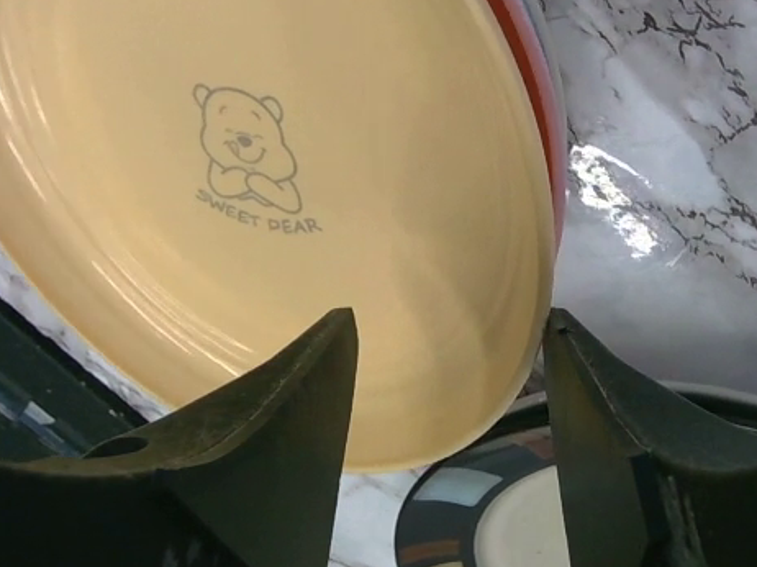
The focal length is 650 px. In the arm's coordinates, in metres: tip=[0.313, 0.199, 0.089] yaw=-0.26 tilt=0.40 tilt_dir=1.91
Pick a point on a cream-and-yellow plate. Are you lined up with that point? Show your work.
Cream-and-yellow plate: pixel (238, 110)
Where the gripper would land: (475, 259)
Error right in the image ≈ -0.075 m
Error up in the image ≈ 0.029 m
Image right, in the arm's axes = (cos(yaw), sin(yaw)) = (cos(-0.26), sin(-0.26)) = (0.966, -0.257)
Image up, in the arm's axes = (-sin(yaw), cos(yaw)) = (0.257, 0.966)
Move = error right · image right + error up · image up = -0.075 · (0.966, -0.257) + 0.029 · (0.257, 0.966) = (-0.065, 0.047) m
New position = tip + move = (0.313, 0.199) + (-0.065, 0.047) = (0.248, 0.246) m
Length of the move = √((-0.065)² + 0.047²) = 0.080 m
Lined up (within 0.02 m)? 0.080 ≥ 0.02, so no
